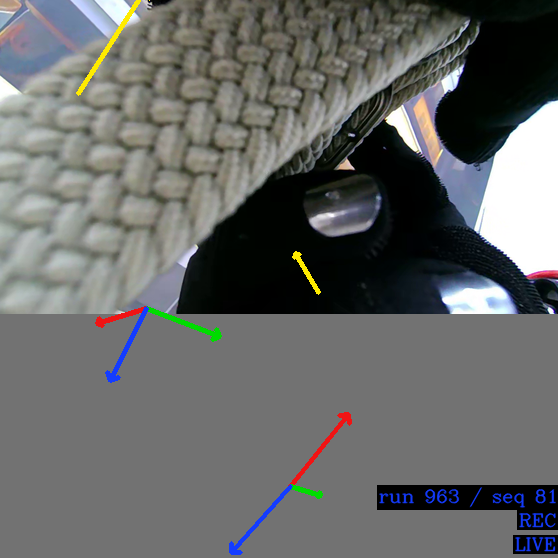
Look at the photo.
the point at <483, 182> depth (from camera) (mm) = 1065
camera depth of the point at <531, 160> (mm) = 1093
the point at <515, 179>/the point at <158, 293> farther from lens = point at <515, 179>
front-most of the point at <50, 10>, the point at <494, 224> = point at <50, 10>
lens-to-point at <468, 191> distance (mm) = 992
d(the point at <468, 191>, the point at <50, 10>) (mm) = 1225
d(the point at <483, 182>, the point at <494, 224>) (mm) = 173
